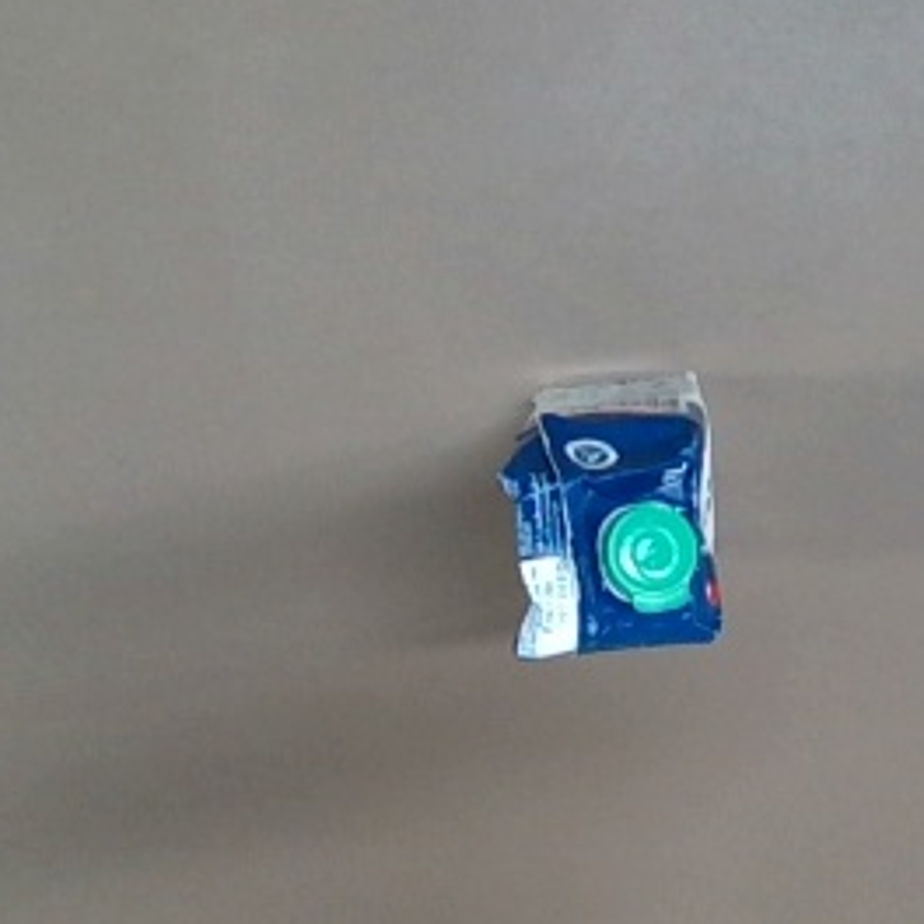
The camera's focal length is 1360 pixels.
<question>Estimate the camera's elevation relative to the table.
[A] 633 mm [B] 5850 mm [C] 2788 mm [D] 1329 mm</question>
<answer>A</answer>
